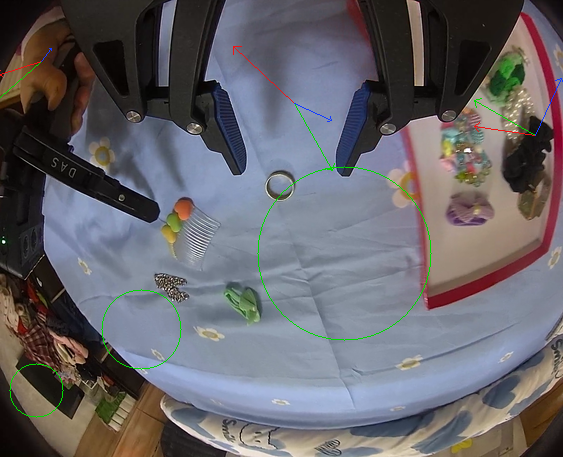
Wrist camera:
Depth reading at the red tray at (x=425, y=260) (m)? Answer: 0.160
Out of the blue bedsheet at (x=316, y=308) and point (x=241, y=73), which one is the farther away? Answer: blue bedsheet at (x=316, y=308)
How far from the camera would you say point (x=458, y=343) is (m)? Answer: 0.238
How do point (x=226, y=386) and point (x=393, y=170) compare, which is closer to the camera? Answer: point (x=393, y=170)
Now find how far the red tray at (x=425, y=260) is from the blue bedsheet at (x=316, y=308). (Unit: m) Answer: 0.130
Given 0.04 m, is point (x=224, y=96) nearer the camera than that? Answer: no
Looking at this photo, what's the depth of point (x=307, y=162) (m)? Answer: 0.163
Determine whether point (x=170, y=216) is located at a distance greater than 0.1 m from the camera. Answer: yes
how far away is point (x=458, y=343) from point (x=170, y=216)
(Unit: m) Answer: 0.449
